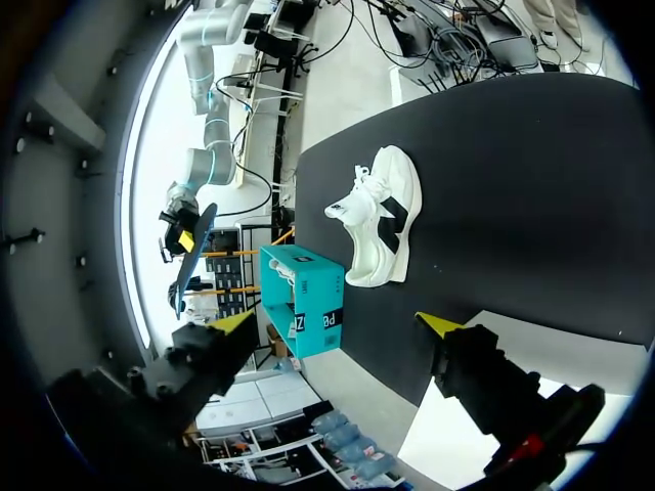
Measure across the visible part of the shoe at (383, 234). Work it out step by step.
Actual size ≈ 25.3 cm
Edges: (363, 166), (397, 281)
Apparent size = sqrt((397 - 363)^2 + (281 - 166)^2) = 120 px
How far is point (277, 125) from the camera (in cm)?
325.4
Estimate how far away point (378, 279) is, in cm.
40.3
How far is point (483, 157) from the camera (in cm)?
27.1
